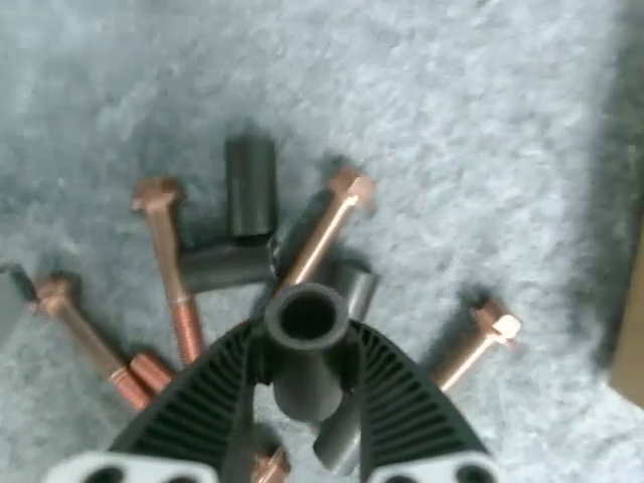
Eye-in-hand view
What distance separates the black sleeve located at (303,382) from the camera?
11.0 cm

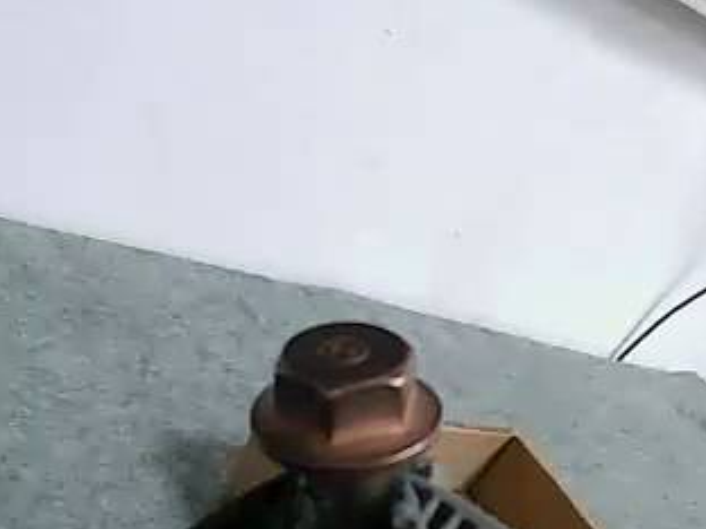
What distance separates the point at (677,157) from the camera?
67.3 cm

